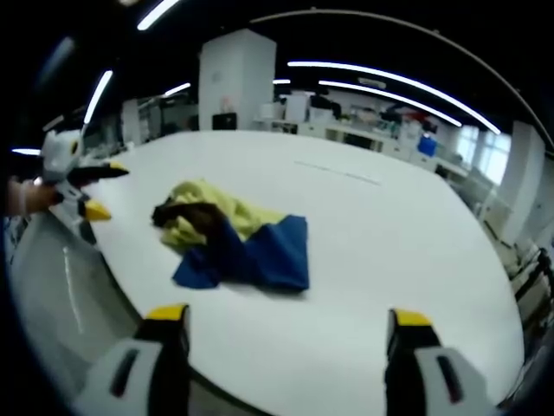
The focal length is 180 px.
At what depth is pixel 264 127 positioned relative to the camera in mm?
2805

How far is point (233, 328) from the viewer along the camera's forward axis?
154 millimetres

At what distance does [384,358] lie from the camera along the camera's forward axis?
0.405ft

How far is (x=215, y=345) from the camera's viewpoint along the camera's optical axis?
0.136 metres

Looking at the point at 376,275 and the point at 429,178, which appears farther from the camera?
the point at 429,178

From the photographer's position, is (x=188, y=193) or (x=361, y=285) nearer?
(x=361, y=285)

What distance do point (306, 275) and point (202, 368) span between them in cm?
15.0

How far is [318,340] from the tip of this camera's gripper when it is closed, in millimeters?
65

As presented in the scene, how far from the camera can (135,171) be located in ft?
1.780

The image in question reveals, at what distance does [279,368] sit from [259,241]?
15.2 centimetres

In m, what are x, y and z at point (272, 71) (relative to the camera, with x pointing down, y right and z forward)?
(-3.019, -0.256, 2.675)

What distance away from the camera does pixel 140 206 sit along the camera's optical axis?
0.326 metres

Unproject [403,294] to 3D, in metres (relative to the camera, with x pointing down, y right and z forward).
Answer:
(0.093, 0.154, 0.186)

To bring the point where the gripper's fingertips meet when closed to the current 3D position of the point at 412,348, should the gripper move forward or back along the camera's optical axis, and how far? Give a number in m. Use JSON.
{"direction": "back", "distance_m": 0.077}

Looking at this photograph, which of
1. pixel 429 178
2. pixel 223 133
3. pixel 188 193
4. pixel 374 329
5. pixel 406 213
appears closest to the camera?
pixel 374 329

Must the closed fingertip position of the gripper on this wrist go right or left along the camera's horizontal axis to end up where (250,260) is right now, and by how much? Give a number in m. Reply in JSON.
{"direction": "left", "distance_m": 0.049}

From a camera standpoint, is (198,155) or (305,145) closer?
(198,155)

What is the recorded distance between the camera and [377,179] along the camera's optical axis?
1.653ft

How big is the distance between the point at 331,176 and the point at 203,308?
0.451m

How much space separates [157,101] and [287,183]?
5.620 metres

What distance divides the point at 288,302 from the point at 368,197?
1.075 feet

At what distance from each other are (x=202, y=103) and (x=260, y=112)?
44.94 inches

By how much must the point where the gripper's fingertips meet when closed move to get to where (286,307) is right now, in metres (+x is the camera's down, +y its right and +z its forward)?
(0.034, -0.009, 0.051)

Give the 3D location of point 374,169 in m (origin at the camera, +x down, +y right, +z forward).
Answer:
(-0.198, 0.331, 0.594)

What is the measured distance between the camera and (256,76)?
7.861 ft

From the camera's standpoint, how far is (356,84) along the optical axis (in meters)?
4.049

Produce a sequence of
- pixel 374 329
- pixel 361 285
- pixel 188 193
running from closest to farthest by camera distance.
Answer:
pixel 374 329 → pixel 361 285 → pixel 188 193
